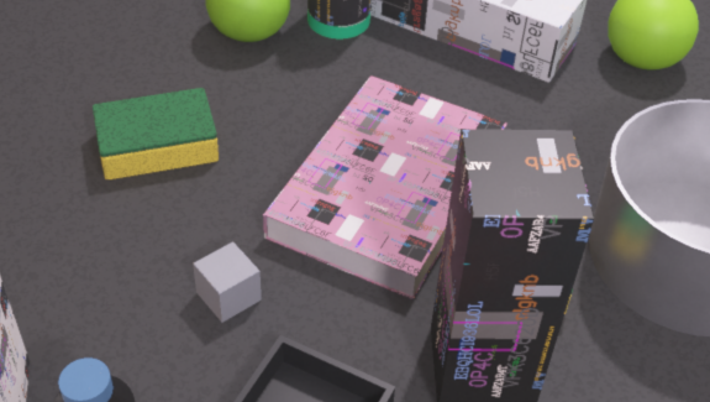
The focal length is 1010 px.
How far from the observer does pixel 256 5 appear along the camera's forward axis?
955 millimetres

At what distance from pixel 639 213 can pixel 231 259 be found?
0.997 feet

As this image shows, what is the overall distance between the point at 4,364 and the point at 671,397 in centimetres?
46.9

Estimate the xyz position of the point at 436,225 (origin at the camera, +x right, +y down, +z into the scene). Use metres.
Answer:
(0.065, 0.020, 0.810)

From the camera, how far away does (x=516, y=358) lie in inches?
26.73

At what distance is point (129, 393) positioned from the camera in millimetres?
635

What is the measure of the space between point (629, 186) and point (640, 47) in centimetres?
15.7

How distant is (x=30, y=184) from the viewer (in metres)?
0.865

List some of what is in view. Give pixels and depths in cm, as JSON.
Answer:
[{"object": "book", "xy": [377, 187], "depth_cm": 83.7}, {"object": "sponge", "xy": [154, 132], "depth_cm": 86.5}, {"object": "box", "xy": [478, 4], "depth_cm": 96.5}]

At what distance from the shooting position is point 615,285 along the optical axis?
0.799 m

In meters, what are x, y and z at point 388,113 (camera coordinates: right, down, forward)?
(0.030, -0.078, 0.900)

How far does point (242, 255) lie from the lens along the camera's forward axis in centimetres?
77.2

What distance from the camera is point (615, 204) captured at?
0.766 meters

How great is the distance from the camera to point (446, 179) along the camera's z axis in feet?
2.775
